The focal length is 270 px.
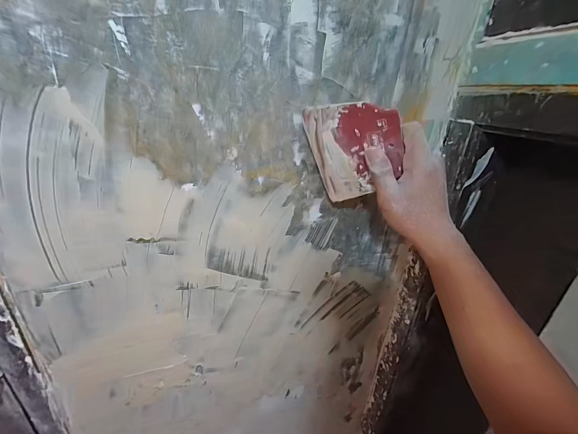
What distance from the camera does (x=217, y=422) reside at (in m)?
0.517

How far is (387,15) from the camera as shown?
318 millimetres

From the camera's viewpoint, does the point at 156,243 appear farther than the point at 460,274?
Yes

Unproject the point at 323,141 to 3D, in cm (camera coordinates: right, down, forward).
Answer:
(4.1, -8.9, 32.2)

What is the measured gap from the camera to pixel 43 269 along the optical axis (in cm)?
30.5

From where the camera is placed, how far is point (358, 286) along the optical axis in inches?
19.49

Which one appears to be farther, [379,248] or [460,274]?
[379,248]

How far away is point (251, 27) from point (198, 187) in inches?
7.10

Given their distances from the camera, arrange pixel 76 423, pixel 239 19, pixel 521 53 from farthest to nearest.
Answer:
1. pixel 76 423
2. pixel 521 53
3. pixel 239 19

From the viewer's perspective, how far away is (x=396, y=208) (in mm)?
292

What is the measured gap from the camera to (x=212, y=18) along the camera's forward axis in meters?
0.265

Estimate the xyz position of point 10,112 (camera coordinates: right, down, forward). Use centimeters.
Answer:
(-25.0, -9.4, 24.4)

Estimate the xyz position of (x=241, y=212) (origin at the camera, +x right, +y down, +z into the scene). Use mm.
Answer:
(-64, -5, 361)

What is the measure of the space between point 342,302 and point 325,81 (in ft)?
1.203

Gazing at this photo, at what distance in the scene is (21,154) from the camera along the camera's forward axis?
25.9 centimetres

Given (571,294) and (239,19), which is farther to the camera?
(571,294)

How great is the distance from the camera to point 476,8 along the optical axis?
34.6 centimetres

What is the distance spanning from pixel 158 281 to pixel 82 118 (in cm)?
20.7

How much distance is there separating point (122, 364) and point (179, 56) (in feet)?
1.352

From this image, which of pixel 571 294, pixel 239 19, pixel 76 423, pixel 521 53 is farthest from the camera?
pixel 76 423

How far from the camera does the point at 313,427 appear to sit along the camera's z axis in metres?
0.645

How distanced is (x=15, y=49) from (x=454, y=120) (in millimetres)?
498

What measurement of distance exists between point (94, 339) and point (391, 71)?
52.3 cm
